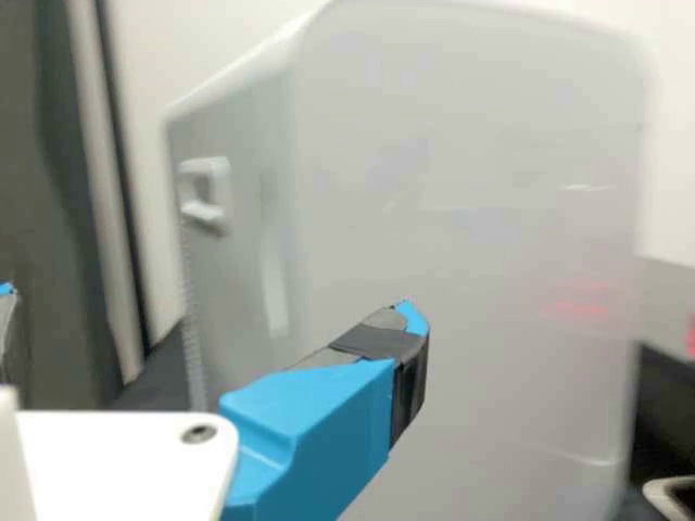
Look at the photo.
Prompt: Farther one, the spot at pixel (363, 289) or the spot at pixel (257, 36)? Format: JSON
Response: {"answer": "spot at pixel (257, 36)"}

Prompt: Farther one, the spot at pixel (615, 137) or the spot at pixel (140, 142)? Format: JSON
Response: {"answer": "spot at pixel (140, 142)"}

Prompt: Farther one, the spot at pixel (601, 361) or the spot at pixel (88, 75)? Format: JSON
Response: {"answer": "spot at pixel (88, 75)"}

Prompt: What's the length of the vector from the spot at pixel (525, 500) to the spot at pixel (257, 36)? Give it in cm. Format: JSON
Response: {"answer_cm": 114.2}

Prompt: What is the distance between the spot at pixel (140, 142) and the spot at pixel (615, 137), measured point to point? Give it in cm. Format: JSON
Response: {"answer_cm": 125.4}

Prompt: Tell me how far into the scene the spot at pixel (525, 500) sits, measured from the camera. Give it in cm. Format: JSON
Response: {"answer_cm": 30.8}

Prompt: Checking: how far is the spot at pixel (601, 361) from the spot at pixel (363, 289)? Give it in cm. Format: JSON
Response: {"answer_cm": 20.1}

